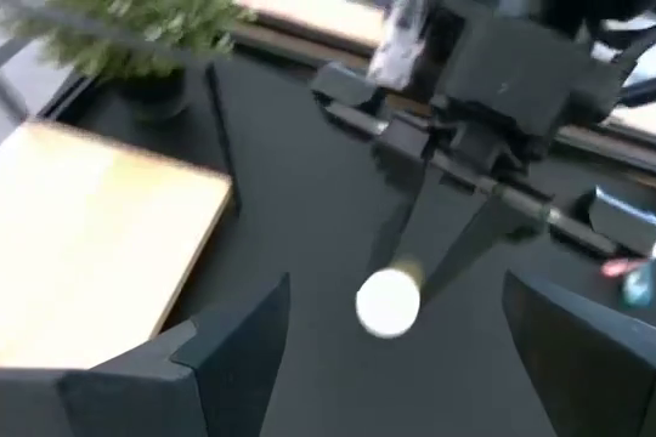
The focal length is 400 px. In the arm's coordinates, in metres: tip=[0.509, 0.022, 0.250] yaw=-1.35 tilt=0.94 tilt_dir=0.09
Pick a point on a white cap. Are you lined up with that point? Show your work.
White cap: at (389, 293)
Going straight down, the gripper lands at: (318, 413)
Offset right in the image ≈ 0.013 m
Offset up in the image ≈ 0.024 m
Image right, in the arm's axes = (cos(yaw), sin(yaw)) = (cos(-1.35), sin(-1.35)) = (0.219, -0.976)
Image up, in the arm's axes = (-sin(yaw), cos(yaw)) = (0.976, 0.219)
Move = offset right * image right + offset up * image up = 0.013 * (0.219, -0.976) + 0.024 * (0.976, 0.219) = (0.026, -0.007) m
Target = tip + move = (0.509, 0.022) + (0.026, -0.007) = (0.535, 0.015) m
Length of the move = sqrt(0.026^2 + (-0.007)^2) = 0.027 m
Lined up (within 0.02 m)? 0.027 >= 0.02, so no
